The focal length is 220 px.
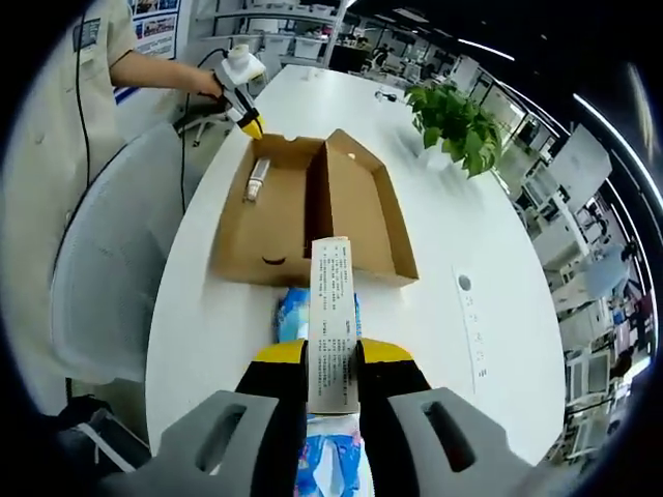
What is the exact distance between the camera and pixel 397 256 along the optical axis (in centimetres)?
38.8

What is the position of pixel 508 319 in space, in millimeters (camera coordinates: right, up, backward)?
(447, -191, -398)

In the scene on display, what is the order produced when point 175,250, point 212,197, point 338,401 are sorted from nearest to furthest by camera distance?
point 338,401 → point 175,250 → point 212,197

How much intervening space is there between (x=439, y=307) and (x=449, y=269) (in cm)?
10.0

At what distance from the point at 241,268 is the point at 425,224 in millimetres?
417

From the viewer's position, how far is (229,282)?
309 millimetres

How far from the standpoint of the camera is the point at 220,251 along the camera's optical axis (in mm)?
248

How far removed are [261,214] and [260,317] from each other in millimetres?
190

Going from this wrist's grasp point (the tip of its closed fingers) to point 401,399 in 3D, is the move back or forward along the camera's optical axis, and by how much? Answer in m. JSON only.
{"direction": "back", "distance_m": 0.073}

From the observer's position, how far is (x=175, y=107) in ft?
4.642

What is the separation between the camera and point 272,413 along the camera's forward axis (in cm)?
5.0

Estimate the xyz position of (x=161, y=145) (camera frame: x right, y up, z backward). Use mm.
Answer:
(-322, 187, -283)

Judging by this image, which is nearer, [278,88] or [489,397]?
[489,397]

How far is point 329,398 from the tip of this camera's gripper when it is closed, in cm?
4.6

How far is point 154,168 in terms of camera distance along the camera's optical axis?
0.934ft

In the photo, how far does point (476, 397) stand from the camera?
0.915ft

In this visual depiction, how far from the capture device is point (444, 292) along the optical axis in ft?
1.304

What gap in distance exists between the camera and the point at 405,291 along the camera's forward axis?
0.377 m

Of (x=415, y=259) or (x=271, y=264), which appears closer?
(x=271, y=264)

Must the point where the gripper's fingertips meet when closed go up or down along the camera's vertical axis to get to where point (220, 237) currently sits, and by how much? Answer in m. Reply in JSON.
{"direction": "up", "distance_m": 0.065}

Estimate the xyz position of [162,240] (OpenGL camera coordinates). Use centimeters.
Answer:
(-32.3, 0.8, -32.2)

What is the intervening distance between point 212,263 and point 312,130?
19.69 inches

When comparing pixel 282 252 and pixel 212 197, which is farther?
pixel 212 197

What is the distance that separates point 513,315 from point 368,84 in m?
1.548

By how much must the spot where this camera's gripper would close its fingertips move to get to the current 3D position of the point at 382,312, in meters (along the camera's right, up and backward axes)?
(0.072, -0.057, -0.217)

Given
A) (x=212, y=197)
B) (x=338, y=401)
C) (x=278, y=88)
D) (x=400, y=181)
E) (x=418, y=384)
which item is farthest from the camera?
(x=278, y=88)

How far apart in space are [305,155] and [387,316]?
367mm
